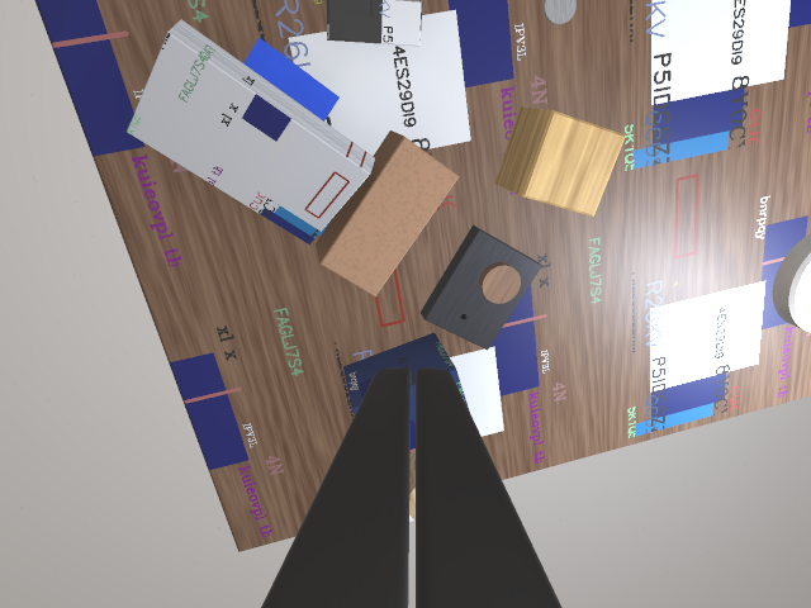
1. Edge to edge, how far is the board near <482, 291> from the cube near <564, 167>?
3.2 cm
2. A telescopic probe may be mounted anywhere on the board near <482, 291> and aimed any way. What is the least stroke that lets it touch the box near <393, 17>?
12.3 cm
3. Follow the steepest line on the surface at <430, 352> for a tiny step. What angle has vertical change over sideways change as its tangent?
90 degrees
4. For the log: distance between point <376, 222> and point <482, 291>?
10.5 cm
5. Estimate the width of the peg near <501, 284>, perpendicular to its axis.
2.9 cm
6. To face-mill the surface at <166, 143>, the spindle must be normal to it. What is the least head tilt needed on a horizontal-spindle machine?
59 degrees
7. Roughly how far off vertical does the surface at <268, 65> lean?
90 degrees
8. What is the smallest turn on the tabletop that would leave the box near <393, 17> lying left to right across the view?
3 degrees
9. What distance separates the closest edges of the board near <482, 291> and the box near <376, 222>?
4.5 cm
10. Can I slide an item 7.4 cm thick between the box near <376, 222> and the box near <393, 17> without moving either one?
No
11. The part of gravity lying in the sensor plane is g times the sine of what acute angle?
24 degrees
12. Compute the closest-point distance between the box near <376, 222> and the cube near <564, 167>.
4.2 cm
